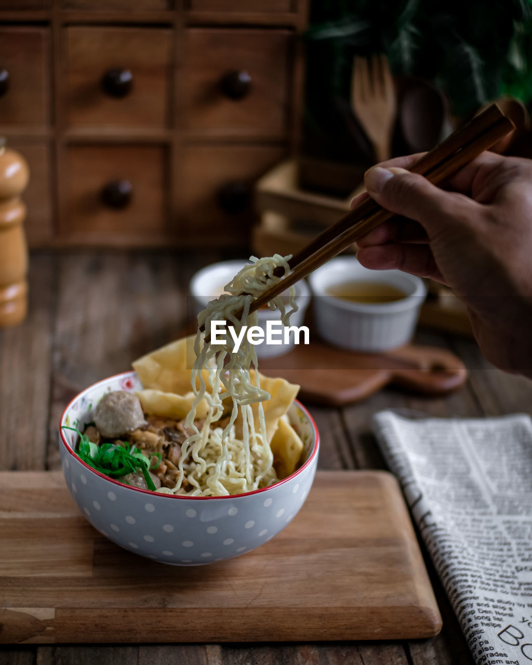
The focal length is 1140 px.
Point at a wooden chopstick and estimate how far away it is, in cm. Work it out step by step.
Position in the image: (377, 215)
Edges: (249, 307), (505, 116)
Span in the image = sqrt((505 - 249)^2 + (307 - 116)^2) = 319 px
True span: about 17.5 cm
Depth = focal length * true span / span in the image = 1140 * 17.5 / 319 = 62.5 cm
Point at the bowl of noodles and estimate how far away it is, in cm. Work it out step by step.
Position in the image: (192, 444)
Edges: (109, 538), (285, 258)
Span in the image = sqrt((285 - 109)^2 + (538 - 258)^2) = 331 px
True span: about 19.4 cm
Depth = focal length * true span / span in the image = 1140 * 19.4 / 331 = 66.8 cm
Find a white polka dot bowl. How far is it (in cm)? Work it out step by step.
Position in the image: (181, 513)
Edges: (65, 475), (292, 517)
Span in the image = sqrt((292 - 65)^2 + (517 - 475)^2) = 231 px
True span: about 12.8 cm
Depth = focal length * true span / span in the image = 1140 * 12.8 / 231 = 63.2 cm
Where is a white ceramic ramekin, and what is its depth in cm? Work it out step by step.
Position in the image: (364, 315)
Edges: (314, 296), (416, 318)
Span in the image = sqrt((416 - 314)^2 + (318 - 296)^2) = 104 px
True span: about 8.8 cm
Depth = focal length * true span / span in the image = 1140 * 8.8 / 104 = 96.5 cm
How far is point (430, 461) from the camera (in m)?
0.809
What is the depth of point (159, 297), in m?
1.080
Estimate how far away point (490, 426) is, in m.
0.859
